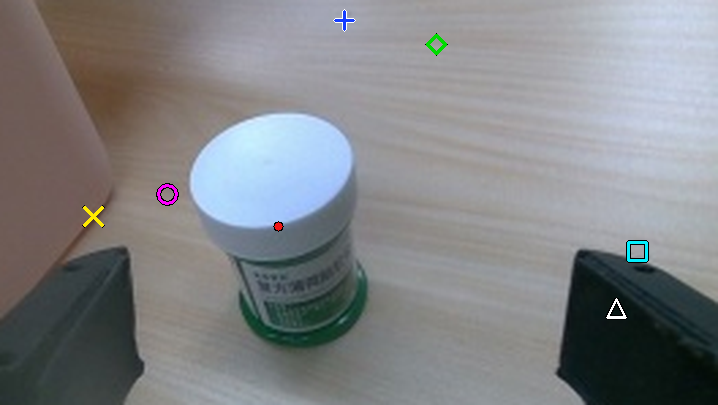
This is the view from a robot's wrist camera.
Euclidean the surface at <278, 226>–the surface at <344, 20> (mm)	180
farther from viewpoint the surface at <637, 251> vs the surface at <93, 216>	surface at <93, 216>
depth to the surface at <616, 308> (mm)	87
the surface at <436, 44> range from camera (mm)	261
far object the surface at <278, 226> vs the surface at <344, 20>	surface at <344, 20>
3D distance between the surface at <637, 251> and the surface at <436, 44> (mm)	125
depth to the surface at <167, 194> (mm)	214
